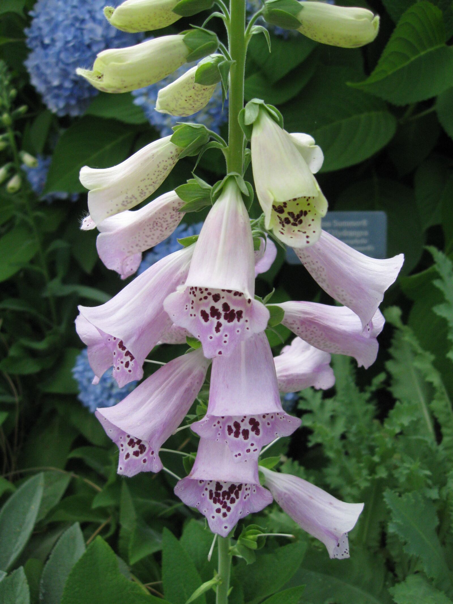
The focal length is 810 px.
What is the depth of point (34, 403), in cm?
49.8
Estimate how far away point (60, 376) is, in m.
0.467
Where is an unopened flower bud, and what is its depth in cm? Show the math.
Position in the image: (147, 61)
Opposite edges: (87, 79), (217, 39)
Size in the image = √((217 − 87)² + (79 − 39)²) = 136 px
Physical size ≈ 4.1 cm
Depth = focal length × physical size / size in the image = 810 × 4.1 / 136 = 24.4 cm
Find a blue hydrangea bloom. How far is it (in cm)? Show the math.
Position in the image: (167, 121)
Opposite edges: (134, 99), (228, 115)
Size in the image = √((228 − 134)² + (115 − 99)²) = 95 px
Physical size ≈ 5.0 cm
Depth = focal length × physical size / size in the image = 810 × 5.0 / 95 = 42.6 cm
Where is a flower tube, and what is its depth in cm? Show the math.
Position in the image: (220, 281)
Opposite edges: (212, 357), (231, 178)
Size in the image = √((231 − 212)² + (357 − 178)²) = 180 px
Physical size ≈ 5.5 cm
Depth = focal length × physical size / size in the image = 810 × 5.5 / 180 = 24.8 cm
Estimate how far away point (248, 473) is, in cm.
25.6
